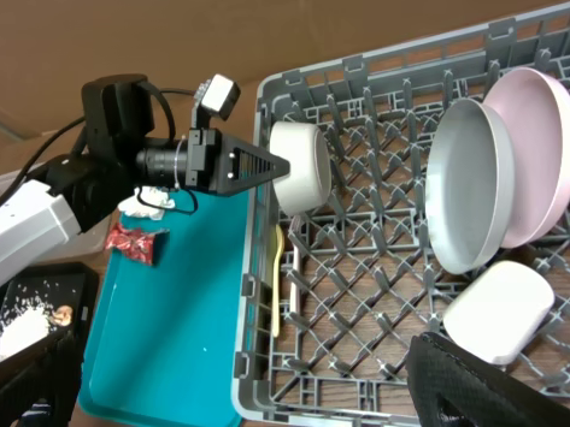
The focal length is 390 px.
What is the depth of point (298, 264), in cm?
55.0
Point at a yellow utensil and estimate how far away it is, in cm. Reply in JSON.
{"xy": [280, 235], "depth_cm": 56.9}
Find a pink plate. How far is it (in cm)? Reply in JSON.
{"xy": [532, 102], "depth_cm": 38.7}
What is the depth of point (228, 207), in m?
0.67
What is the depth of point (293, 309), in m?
0.51
